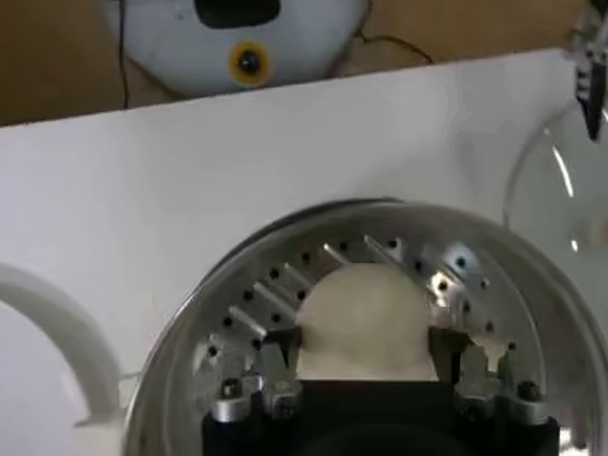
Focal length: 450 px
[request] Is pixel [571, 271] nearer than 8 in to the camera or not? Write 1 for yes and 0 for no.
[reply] 0
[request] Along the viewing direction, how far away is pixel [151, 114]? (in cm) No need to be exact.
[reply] The depth is 45 cm.
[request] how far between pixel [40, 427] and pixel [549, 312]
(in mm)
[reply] 461 mm or so.
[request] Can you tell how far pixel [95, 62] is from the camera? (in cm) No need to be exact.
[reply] About 113 cm.
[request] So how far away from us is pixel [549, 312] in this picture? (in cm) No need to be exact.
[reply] The camera is 28 cm from pixel [549, 312].
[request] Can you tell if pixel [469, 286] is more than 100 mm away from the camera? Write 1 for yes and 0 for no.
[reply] 1
